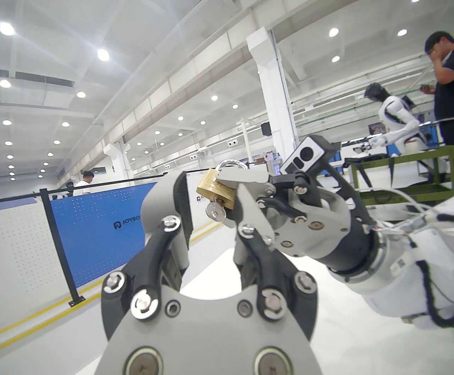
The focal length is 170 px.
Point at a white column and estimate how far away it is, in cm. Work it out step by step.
Pixel: (273, 88)
Edge pixels: (264, 96), (288, 90)
Apparent size = √((288 - 264)² + (96 - 90)²) = 25 px
Physical size ≈ 85.4 cm
Depth = focal length × physical size / apparent size = 170 × 85.4 / 25 = 580.7 cm
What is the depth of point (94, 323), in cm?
123.8
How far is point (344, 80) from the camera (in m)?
6.452
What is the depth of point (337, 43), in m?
5.859
